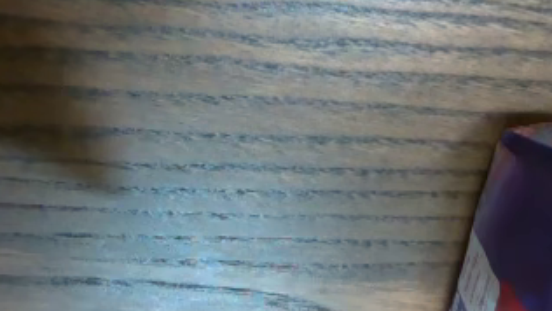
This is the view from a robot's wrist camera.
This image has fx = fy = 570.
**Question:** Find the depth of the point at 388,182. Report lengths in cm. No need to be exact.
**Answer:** Its depth is about 13 cm.

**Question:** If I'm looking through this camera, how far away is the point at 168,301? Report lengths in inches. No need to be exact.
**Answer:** Looks like 5 in.

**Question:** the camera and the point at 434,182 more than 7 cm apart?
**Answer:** Yes

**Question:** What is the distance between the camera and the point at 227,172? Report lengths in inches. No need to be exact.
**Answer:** It's about 5 in away.

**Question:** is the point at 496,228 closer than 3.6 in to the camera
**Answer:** No

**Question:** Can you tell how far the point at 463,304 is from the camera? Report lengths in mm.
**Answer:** Close to 136 mm.

